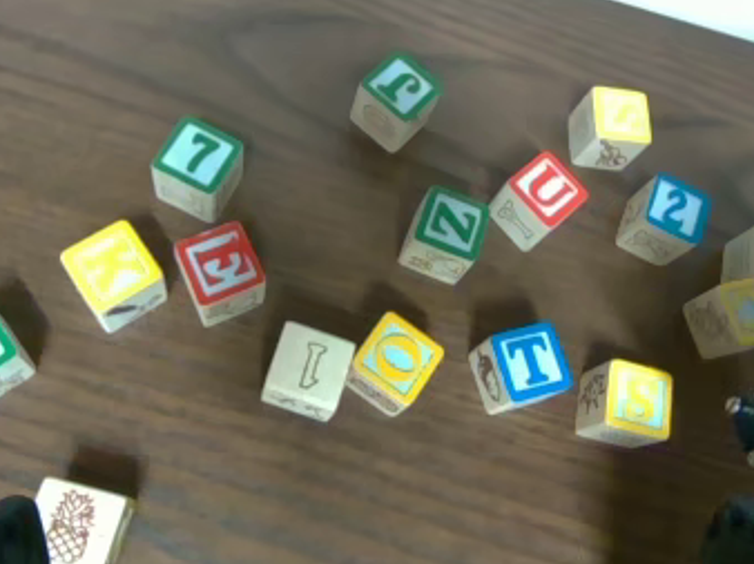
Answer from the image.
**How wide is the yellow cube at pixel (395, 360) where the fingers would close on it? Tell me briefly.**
3 cm wide.

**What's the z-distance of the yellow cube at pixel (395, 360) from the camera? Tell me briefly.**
It's roughly 30 cm from the lens.

